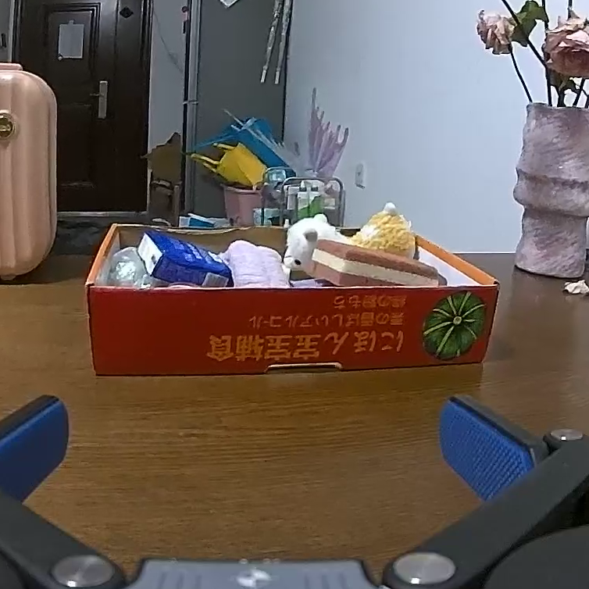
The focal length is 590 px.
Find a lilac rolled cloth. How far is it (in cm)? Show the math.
Pixel: (251, 262)
Edge pixels: (226, 264), (283, 264)
Size in pixels = 283 − 226 = 57 px
Physical size ≈ 5.1 cm
Distance = focal length × physical size ÷ size in pixels = 590 × 5.1 ÷ 57 = 52.8 cm
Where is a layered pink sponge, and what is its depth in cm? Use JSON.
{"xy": [373, 265], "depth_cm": 48.9}
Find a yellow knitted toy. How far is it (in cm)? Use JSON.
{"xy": [386, 230], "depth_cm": 59.5}
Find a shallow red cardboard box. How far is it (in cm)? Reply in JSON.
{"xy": [290, 337], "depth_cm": 43.7}
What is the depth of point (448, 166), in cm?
149.7
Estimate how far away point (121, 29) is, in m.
4.58
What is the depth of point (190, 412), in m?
0.39
